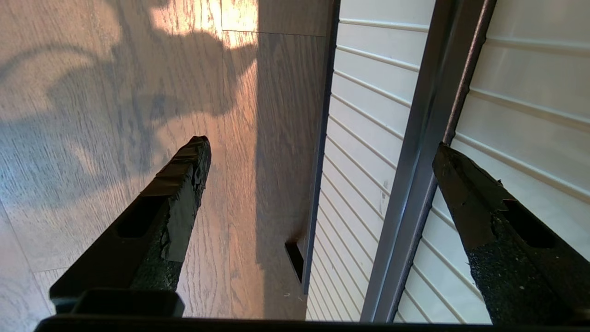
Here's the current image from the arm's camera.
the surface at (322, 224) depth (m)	0.338
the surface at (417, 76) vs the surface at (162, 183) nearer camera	surface at (162, 183)
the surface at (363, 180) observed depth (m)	0.238
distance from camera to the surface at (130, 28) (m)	0.309
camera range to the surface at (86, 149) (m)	0.349
